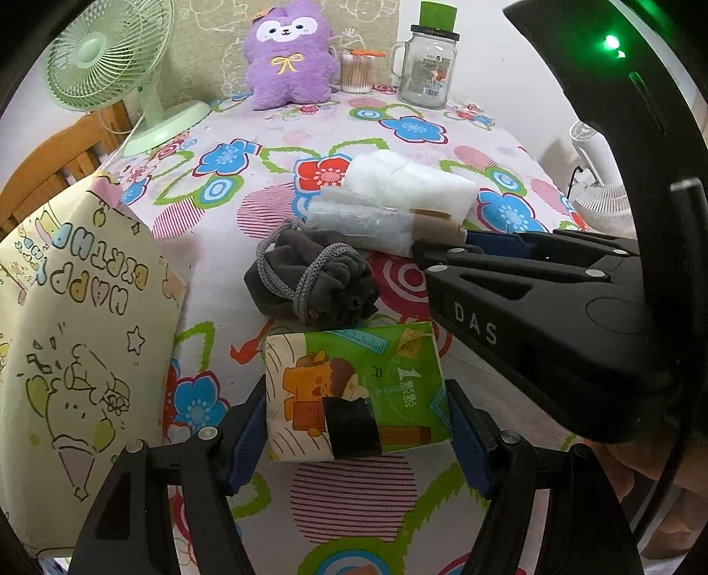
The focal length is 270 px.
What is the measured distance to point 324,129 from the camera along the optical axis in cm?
26.0

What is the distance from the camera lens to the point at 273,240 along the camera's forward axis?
13.3cm

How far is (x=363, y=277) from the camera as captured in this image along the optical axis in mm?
125

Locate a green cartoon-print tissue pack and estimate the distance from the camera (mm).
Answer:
[354, 389], 99 mm

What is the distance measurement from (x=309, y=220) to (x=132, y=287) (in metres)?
0.11

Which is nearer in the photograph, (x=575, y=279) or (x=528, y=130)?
(x=575, y=279)

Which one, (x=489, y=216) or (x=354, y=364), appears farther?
(x=489, y=216)

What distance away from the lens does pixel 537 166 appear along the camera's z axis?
0.27 m

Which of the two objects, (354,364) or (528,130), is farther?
(528,130)

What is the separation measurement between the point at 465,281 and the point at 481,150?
287mm

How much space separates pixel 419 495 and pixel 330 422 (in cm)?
6.1

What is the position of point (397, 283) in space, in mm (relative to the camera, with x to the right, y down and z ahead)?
(24, -15, 159)

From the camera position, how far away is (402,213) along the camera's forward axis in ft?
0.50

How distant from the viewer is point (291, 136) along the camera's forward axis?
0.824 feet

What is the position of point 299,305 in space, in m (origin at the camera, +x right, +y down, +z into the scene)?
(-0.026, -0.002, 0.119)

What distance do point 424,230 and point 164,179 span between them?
0.28 meters

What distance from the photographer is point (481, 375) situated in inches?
5.25

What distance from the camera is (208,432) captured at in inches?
2.86

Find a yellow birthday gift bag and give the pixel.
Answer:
(75, 332)
